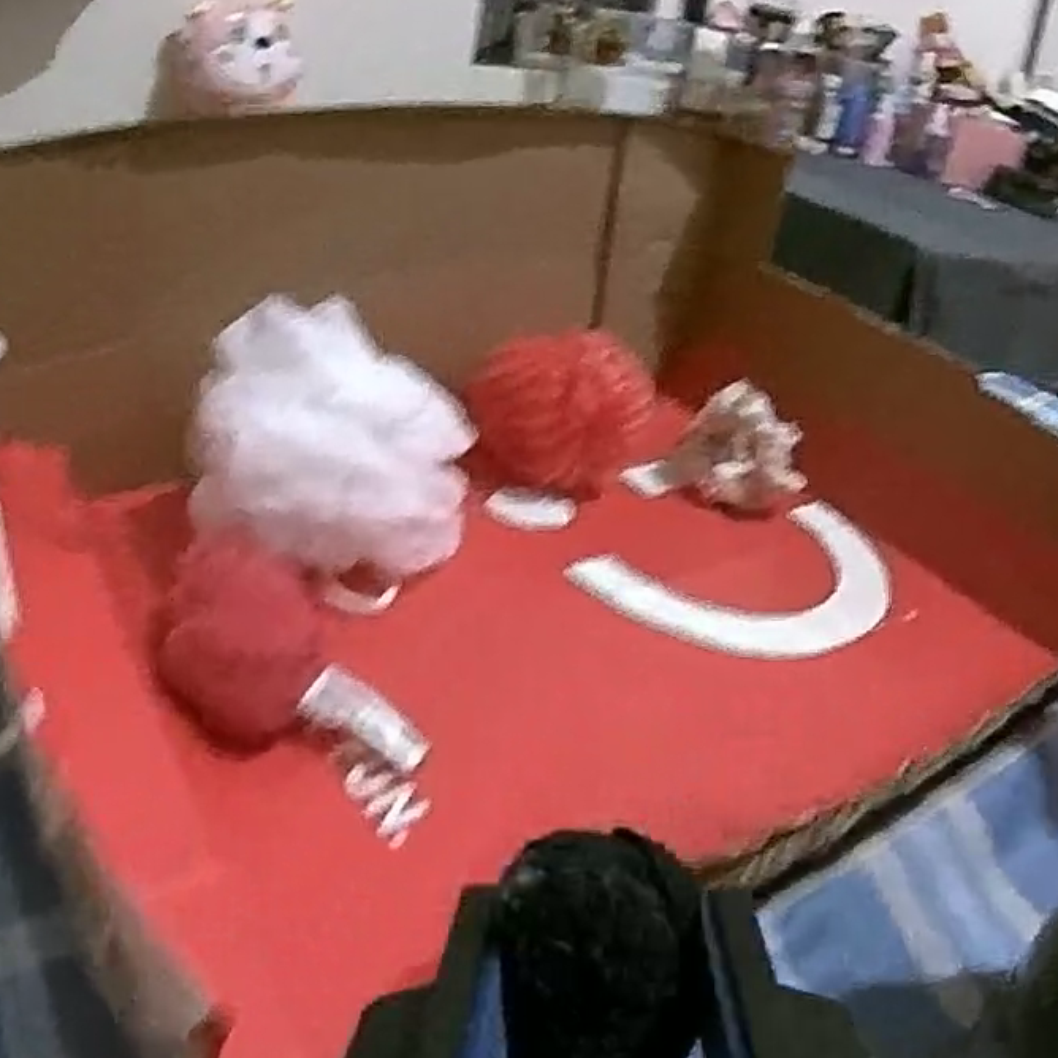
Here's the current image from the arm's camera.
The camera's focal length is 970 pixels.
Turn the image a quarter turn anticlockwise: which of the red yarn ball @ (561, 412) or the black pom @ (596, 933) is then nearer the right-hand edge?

the black pom

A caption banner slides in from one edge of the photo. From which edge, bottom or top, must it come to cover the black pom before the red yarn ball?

bottom

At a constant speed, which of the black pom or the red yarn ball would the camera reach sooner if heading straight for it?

the black pom

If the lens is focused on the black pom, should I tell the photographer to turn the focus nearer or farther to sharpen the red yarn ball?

farther

